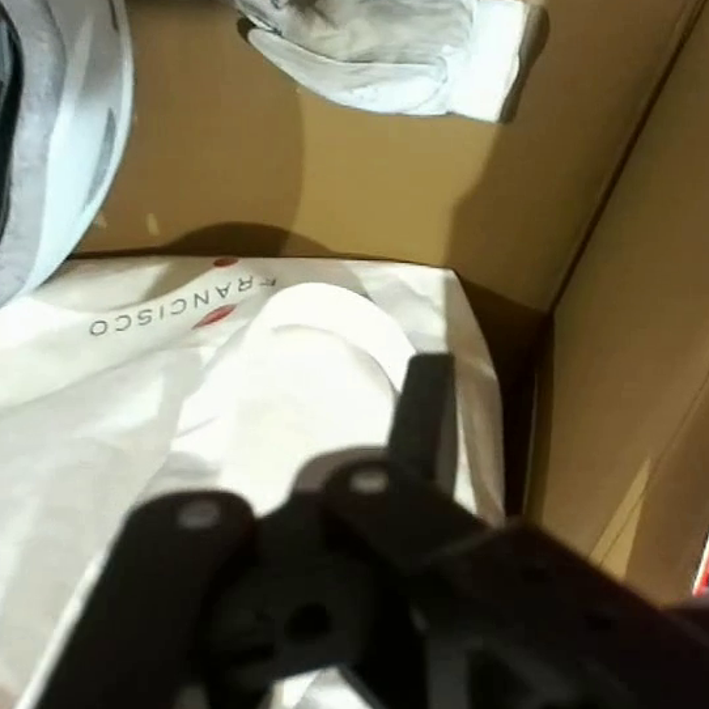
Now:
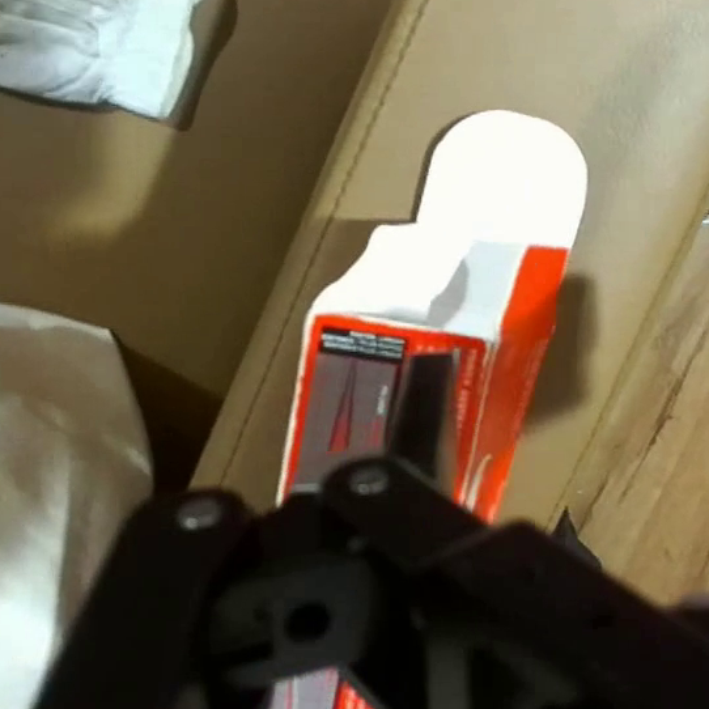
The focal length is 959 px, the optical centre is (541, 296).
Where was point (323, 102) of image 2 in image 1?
[618, 86]
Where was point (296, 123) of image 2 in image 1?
[595, 105]
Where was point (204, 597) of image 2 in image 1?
on the gripper
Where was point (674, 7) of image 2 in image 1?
out of view
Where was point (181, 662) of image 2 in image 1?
on the gripper
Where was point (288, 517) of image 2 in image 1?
on the gripper
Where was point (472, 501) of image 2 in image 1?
out of view
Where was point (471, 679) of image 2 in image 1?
on the gripper
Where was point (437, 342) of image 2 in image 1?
out of view
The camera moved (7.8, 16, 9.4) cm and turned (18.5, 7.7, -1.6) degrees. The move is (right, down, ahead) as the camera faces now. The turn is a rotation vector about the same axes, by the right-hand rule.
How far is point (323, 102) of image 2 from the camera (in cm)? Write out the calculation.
Same point in image 1: (618, 86)
Lens distortion: small
With the camera's turn undone = (618, 86) rotated by (-18.5, -7.7, 1.6) degrees = (489, 400)
Parallax in y = 400 − 102 = 298 px
Pixels from centre = 400 − 296 = 104 px
Depth = (focal length × move down − pixels from centre × move ahead) / parallax = (959 × 16 − 104 × 9.4) / 298 = (15344 − 977.6) / 298 = 14366.4 / 298 = 48.2 cm
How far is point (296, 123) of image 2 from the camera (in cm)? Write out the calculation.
Same point in image 1: (595, 105)
Lens distortion: small
With the camera's turn undone = (595, 105) rotated by (-18.5, -7.7, 1.6) degrees = (466, 418)
Parallax in y = 418 − 123 = 295 px
Pixels from centre = 418 − 296 = 122 px
Depth = (focal length × move down − pixels from centre × move ahead) / parallax = (959 × 16 − 122 × 9.4) / 295 = (15344 − 1146.8) / 295 = 14197.2 / 295 = 48.1 cm
